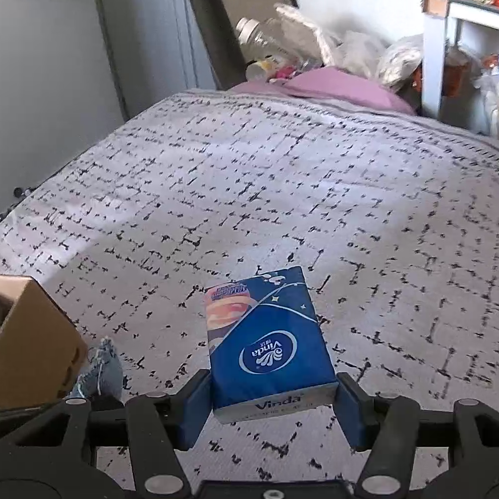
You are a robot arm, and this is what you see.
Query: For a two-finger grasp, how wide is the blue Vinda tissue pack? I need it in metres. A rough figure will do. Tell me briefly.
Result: It's about 0.04 m across.
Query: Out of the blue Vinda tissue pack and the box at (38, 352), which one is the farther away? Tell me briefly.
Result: That would be the box.
